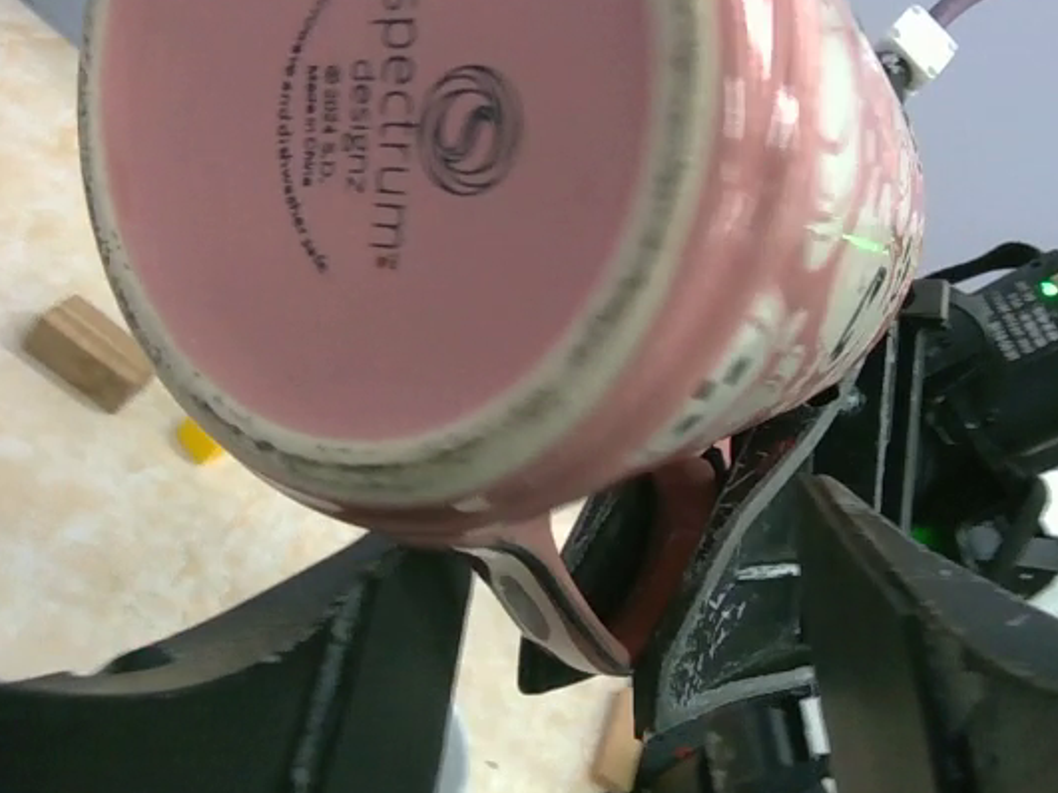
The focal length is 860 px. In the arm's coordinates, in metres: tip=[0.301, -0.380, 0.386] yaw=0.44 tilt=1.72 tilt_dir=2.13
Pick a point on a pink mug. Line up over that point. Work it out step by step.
Pink mug: at (499, 156)
Going straight down, the gripper lands at: (633, 496)
Error right in the image ≈ -0.057 m
Error up in the image ≈ -0.032 m, after correcting for the viewing angle (in raw pixels, the point is above the landing spot)
Image right, in the arm's axes = (cos(yaw), sin(yaw)) = (cos(0.44), sin(0.44)) = (0.905, 0.426)
Image up, in the arm's axes = (-sin(yaw), cos(yaw)) = (-0.426, 0.905)
Move = error right · image right + error up · image up = -0.057 · (0.905, 0.426) + (-0.032) · (-0.426, 0.905) = (-0.038, -0.053) m
Target = tip + move = (0.301, -0.380) + (-0.038, -0.053) = (0.263, -0.433) m
Distance to move = √((-0.038)² + (-0.053)²) = 0.065 m
Lined up before the move (within 0.02 m)? 0.065 ≥ 0.02, so no
